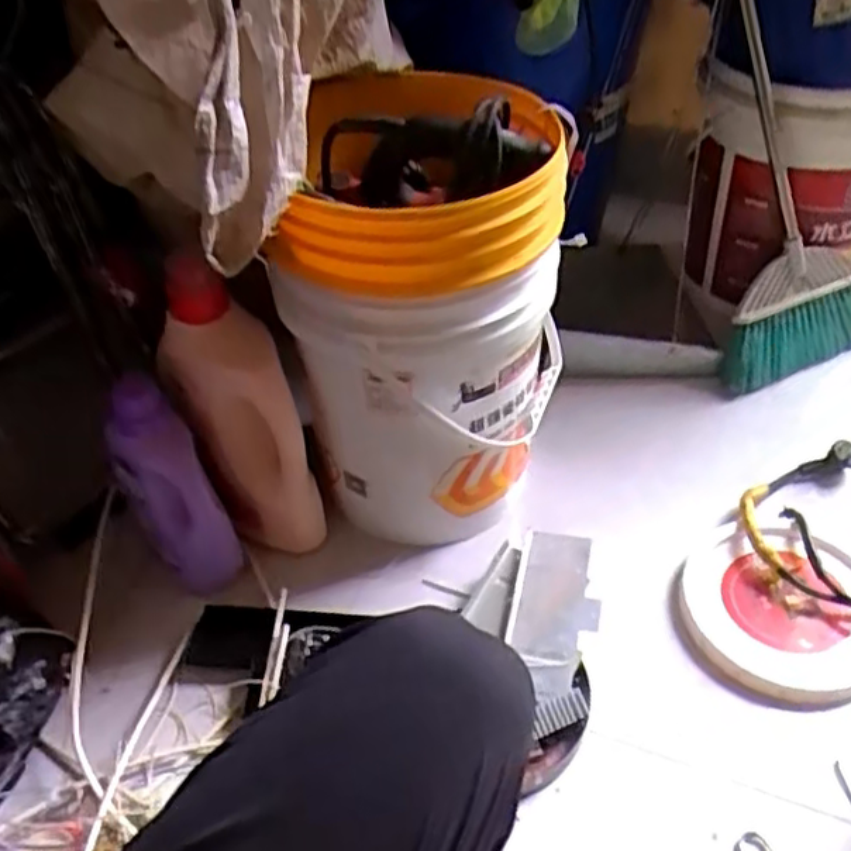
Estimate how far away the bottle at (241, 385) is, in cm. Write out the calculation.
Opposite edges: (169, 256), (312, 551)
True size ~ 36.3 cm
Apparent size = sqrt((312 - 169)**2 + (551 - 256)**2) = 328 px
Focal length ~ 870 px
Distance = focal length * true size / apparent size = 870 * 36.3 / 328 = 96.3 cm
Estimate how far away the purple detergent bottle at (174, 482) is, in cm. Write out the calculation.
Opposite edges: (120, 378), (216, 591)
True size ~ 25.8 cm
Apparent size = sqrt((216 - 120)**2 + (591 - 378)**2) = 234 px
Distance = focal length * true size / apparent size = 870 * 25.8 / 234 = 95.9 cm
